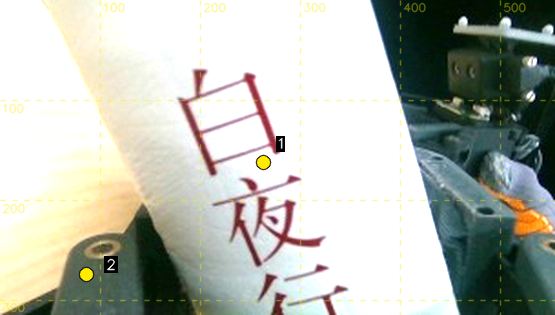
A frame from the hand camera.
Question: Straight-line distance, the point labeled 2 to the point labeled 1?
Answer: approx. 3 cm

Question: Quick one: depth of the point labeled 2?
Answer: approx. 6 cm

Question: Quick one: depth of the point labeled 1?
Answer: approx. 6 cm

